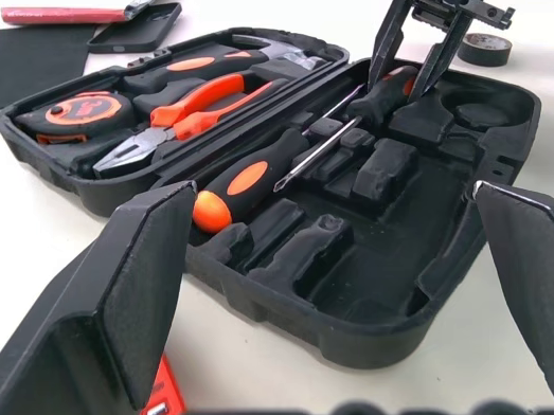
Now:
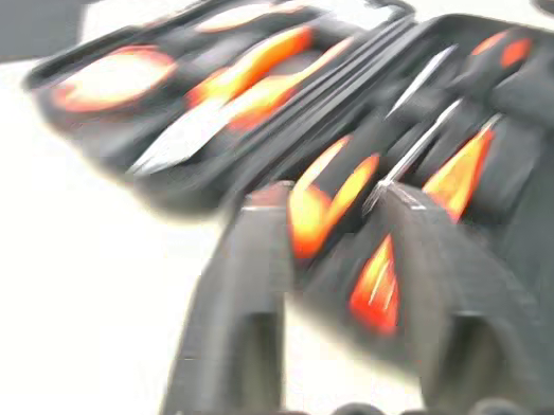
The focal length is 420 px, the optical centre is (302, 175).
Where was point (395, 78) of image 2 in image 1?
[311, 108]
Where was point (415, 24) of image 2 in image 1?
[343, 66]
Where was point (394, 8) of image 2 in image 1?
[329, 55]
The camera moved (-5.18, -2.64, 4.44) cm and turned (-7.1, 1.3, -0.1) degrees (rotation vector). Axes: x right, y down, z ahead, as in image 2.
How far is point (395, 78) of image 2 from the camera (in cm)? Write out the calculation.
Match in image 1: (311, 108)
Lens distortion: small
Corrected for the turn = (311, 108) rotated by (7.1, -1.3, 0.1) degrees = (302, 53)
Shift in x = 302 - 395 = -93 px
Pixels from centre = 302 - 302 = 0 px
Depth = (focal length * move right - pixels from centre * move ahead) / shift = (420 * (-5.18) - 0 * 4.44) / (-93) = (-2175.6 - 0) / (-93) = -2175.6 / (-93) = 23.4 cm
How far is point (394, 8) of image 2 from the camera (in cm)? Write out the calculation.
Match in image 1: (329, 55)
Lens distortion: small
Corrected for the turn = (329, 55) rotated by (7.1, -1.3, 0.1) degrees = (321, -3)
Shift in x = 321 - 394 = -73 px
Pixels from centre = 321 - 302 = 19 px
Depth = (focal length * move right - pixels from centre * move ahead) / shift = (420 * (-5.18) - 19 * 4.44) / (-73) = (-2175.6 - 84.36) / (-73) = -2259.96 / (-73) = 31.0 cm
